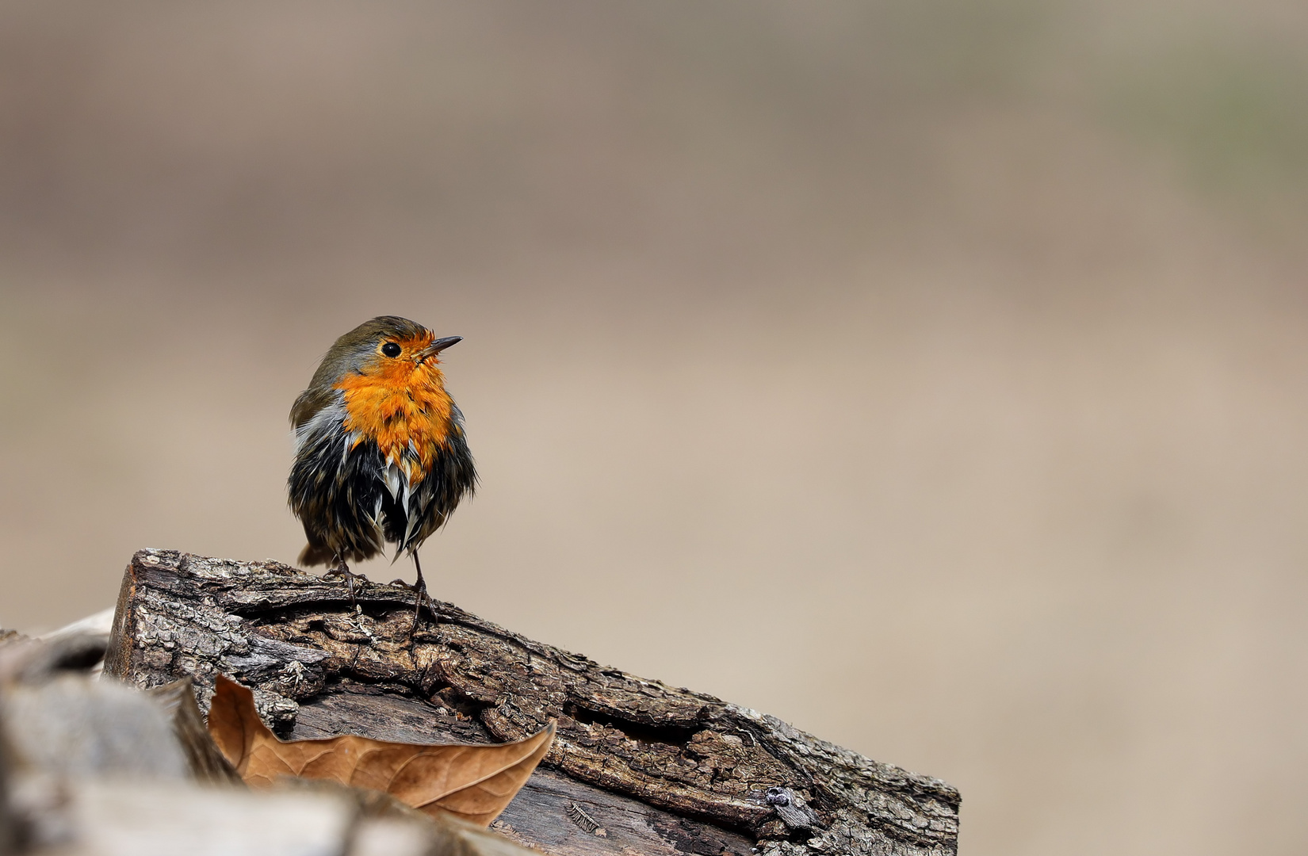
[INFO] the robin depth: 0.497 m
[INFO] depth of the spot at (357, 662): 0.379 m
[INFO] the spot at (223, 613) to the robin near (378, 449) straight line: 0.140 m
[INFO] less depth (the spot at (425, 481) vs the spot at (223, 613)): the spot at (223, 613)
[INFO] the spot at (266, 594) depth estimate: 0.377 m
[INFO] 3D dist the spot at (266, 594) to the spot at (357, 662): 0.034 m
